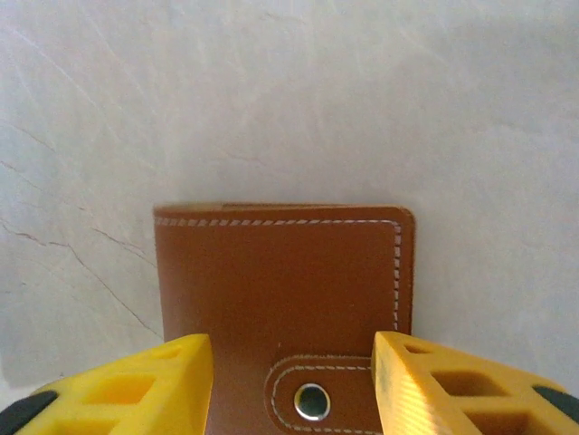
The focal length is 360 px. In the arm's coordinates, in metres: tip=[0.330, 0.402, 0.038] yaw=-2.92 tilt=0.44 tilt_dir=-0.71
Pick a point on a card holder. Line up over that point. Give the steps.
Card holder: pixel (280, 290)
Spot straight below the gripper: (295, 346)
Offset right in the image ≈ -0.004 m
Offset up in the image ≈ 0.015 m
Image right, in the arm's axes = (cos(yaw), sin(yaw)) = (cos(-2.92), sin(-2.92)) = (-0.976, -0.220)
Image up, in the arm's axes = (-sin(yaw), cos(yaw)) = (0.220, -0.976)
Move = offset right × image right + offset up × image up = -0.004 × (-0.976, -0.220) + 0.015 × (0.220, -0.976) = (0.007, -0.014) m
New position = tip + move = (0.330, 0.402) + (0.007, -0.014) = (0.337, 0.388) m
Distance to move = √(0.007² + (-0.014)²) = 0.016 m
Lined up before moving (within 0.02 m)? 0.016 < 0.02, so yes
